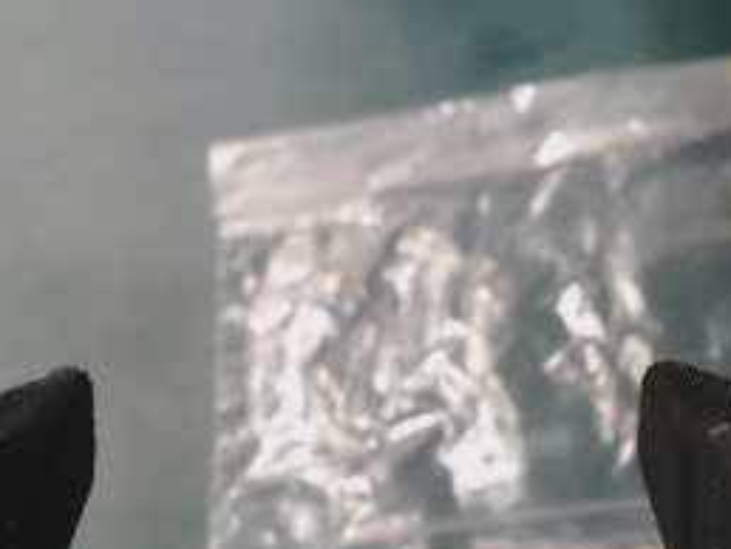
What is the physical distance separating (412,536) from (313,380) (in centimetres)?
7.0

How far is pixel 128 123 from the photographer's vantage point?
665mm

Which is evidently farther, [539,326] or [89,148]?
[89,148]

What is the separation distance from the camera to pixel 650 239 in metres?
0.56

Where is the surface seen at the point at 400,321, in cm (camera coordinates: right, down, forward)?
(1.1, 1.4, 55.7)

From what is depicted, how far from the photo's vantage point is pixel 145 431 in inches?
21.72

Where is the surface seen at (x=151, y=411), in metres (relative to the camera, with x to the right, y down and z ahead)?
(-0.065, 0.042, 0.557)

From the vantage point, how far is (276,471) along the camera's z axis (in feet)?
1.72

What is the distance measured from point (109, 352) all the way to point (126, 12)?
0.614 feet

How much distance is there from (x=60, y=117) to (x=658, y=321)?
0.26m

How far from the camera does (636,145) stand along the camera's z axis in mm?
589

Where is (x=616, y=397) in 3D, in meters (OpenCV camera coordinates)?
(0.070, 0.034, 0.514)

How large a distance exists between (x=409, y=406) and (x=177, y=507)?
7.3 cm

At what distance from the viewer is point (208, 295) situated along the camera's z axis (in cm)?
58.8

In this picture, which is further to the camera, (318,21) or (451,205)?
(318,21)

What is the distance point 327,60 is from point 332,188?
2.86 inches

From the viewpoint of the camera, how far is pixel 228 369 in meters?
0.56

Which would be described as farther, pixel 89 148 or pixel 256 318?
pixel 89 148

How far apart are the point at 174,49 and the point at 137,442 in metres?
0.20

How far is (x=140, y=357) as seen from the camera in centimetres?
57.5

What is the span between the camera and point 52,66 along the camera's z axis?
0.70 m
